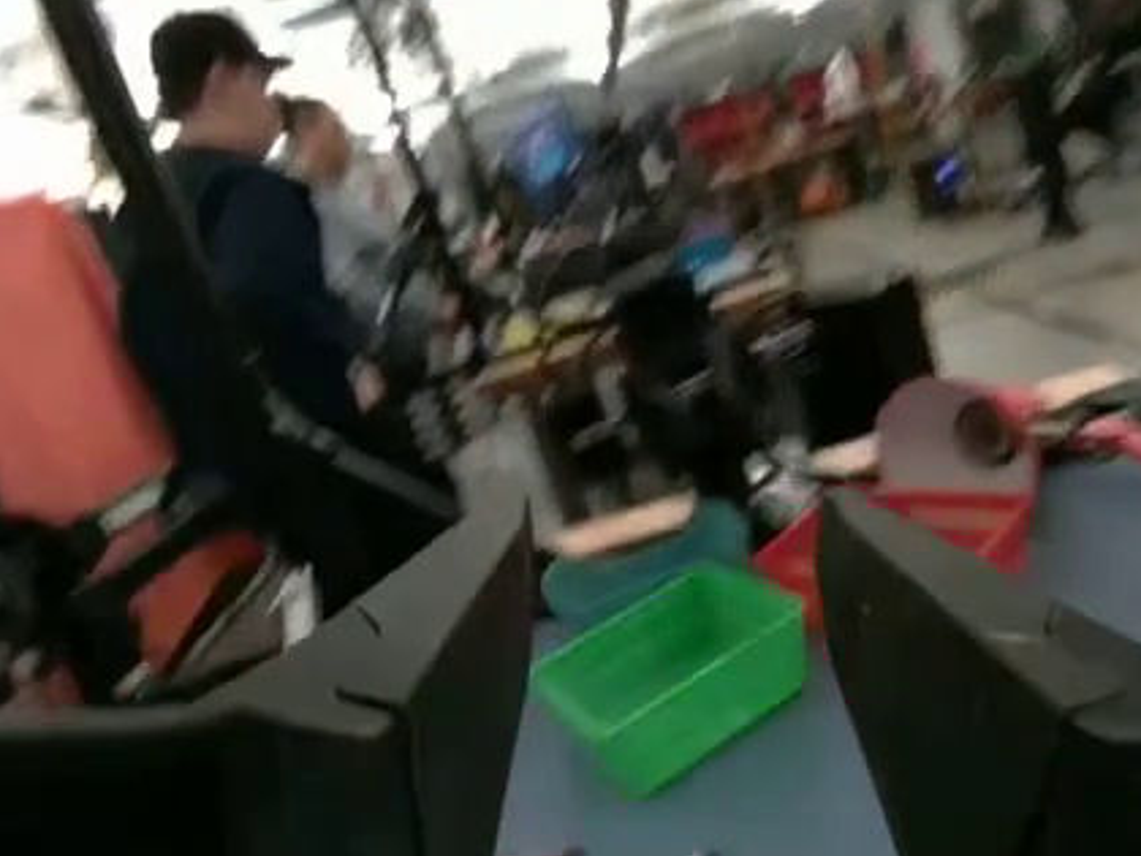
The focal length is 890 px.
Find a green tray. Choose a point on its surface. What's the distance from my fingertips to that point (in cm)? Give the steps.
Where the fingertips would meet: at (692, 533), depth ~ 10.9 cm
Green tray: at (620, 675), depth ~ 62.4 cm
Ahead = object depth - fingertip depth = 62.4 - 10.9 = 51.5 cm
Right of the fingertips ~ 0.0 cm
Down from the fingertips ~ 18.7 cm
Distance = sqrt(ahead**2 + right**2 + down**2) = sqrt(51.5**2 + 0.0**2 + 18.7**2) = 54.8 cm
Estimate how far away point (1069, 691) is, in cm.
6.2
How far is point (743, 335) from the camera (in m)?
0.604
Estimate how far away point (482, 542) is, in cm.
8.8
